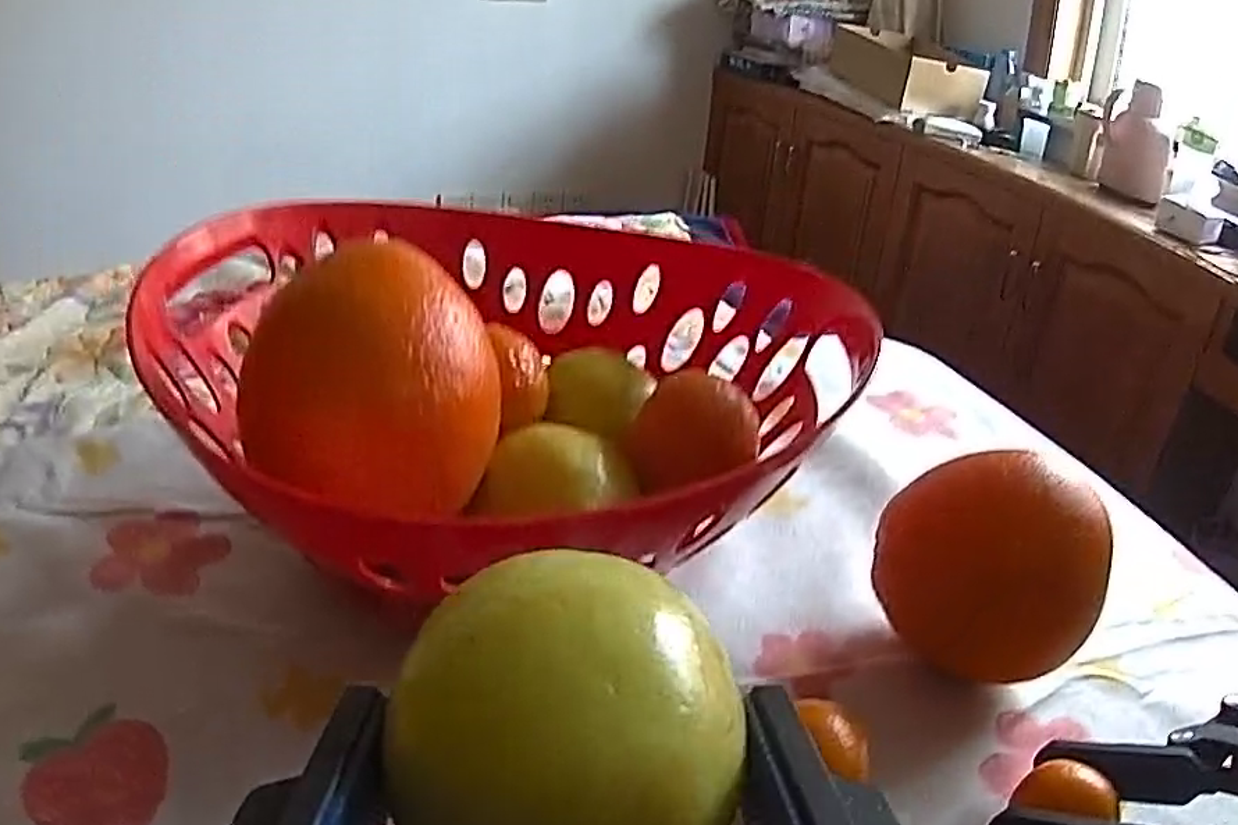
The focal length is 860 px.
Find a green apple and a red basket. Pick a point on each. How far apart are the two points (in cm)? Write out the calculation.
Green apple: pixel (565, 743), depth ≈ 9.3 cm
Red basket: pixel (301, 527), depth ≈ 20.6 cm
Difference across the image ≈ 6.9 cm
Depth difference = 20.6 − 9.3 = 11.3 cm
Distance = √(difference across the image² + depth difference²) = √(6.9² + 11.3²) = 13.2 cm
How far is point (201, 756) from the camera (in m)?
0.225
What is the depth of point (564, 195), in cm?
220.4
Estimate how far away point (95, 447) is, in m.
0.349
